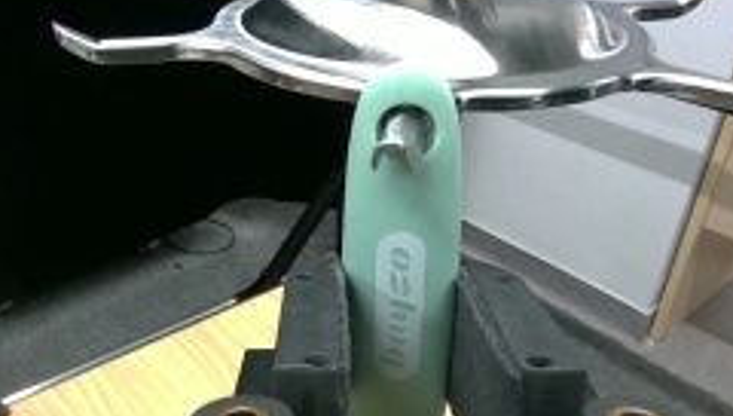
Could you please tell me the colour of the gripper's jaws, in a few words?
Dark grey or black.
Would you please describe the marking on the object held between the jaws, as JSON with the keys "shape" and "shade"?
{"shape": "rounded elongated label with lettering", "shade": "pale"}
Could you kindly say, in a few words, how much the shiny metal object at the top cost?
Sorry, the photo can't show that.
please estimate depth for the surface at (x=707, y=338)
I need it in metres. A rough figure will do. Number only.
1.6
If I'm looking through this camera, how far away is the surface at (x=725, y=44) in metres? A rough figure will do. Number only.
1.3
